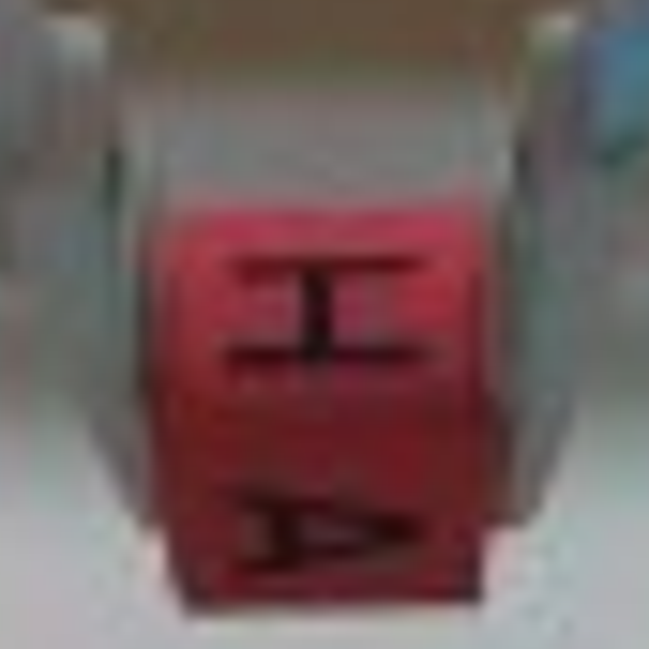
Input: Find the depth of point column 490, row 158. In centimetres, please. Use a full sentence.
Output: The z-distance from the camera to point column 490, row 158 is 28.8 centimetres.
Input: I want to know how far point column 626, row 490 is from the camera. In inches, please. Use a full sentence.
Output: Point column 626, row 490 has a depth from the camera of 11.3 inches.
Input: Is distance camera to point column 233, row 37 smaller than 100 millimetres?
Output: no
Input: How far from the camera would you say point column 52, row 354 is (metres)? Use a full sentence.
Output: The depth of point column 52, row 354 is 0.305 metres.
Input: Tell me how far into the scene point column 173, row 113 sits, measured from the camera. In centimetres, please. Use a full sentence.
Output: The camera is separated from point column 173, row 113 by 27.6 centimetres.
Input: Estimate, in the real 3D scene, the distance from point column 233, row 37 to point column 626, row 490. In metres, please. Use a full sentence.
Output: Point column 233, row 37 and point column 626, row 490 sit about 0.111 metres from each other.
